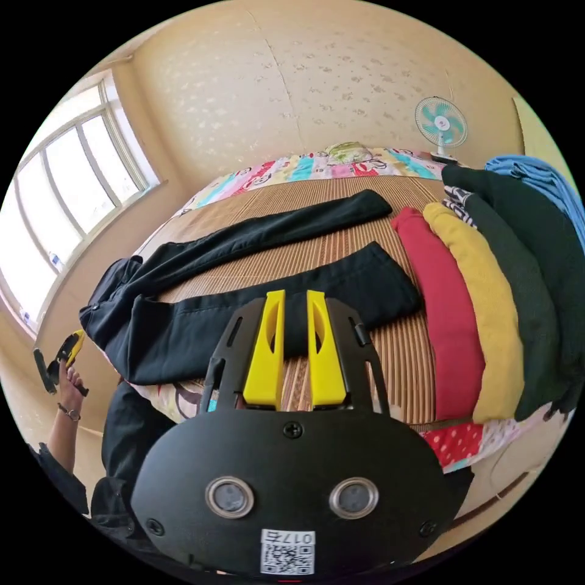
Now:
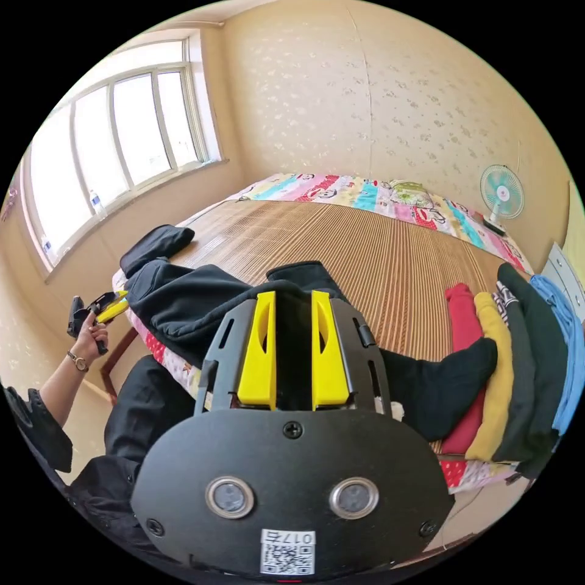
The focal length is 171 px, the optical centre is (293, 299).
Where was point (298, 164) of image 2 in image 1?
[234, 162]
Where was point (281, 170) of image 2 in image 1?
[220, 173]
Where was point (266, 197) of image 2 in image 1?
[206, 202]
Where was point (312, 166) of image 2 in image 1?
[247, 159]
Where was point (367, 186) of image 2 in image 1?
[302, 161]
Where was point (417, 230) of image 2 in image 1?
[356, 181]
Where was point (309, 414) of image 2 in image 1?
on the gripper
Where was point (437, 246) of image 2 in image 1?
[380, 188]
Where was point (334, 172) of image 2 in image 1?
[269, 158]
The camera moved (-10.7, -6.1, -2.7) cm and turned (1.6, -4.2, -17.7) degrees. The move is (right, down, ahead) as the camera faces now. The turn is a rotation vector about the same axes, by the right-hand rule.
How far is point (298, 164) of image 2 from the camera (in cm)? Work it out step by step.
Same point in image 1: (234, 162)
Lens distortion: too large to triangulate
Estimated depth ≈ 134.6 cm
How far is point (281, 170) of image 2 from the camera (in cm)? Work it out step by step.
Same point in image 1: (220, 173)
Lens distortion: too large to triangulate
Estimated depth ≈ 146.2 cm
